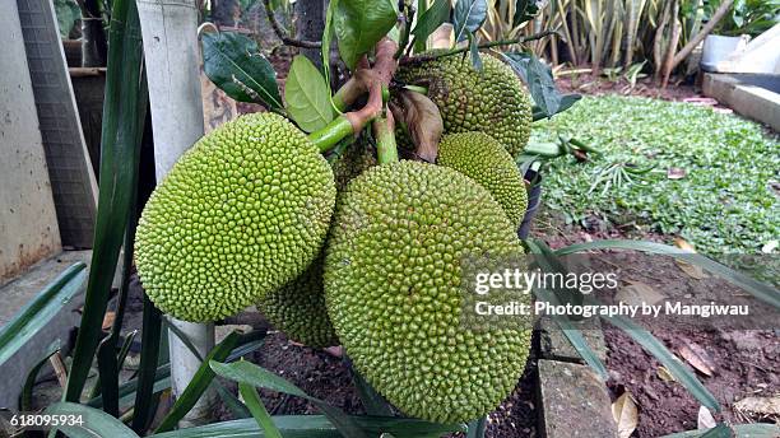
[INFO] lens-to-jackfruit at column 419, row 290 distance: 0.842 m
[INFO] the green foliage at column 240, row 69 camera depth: 0.965 m
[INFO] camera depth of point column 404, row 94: 1.085 m
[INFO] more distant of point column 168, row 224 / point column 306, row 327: point column 306, row 327
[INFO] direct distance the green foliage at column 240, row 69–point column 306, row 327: 0.373 m
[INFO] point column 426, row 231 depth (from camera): 0.867 m
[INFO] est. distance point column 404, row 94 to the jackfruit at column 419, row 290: 0.370 m
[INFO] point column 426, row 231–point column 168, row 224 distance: 0.309 m
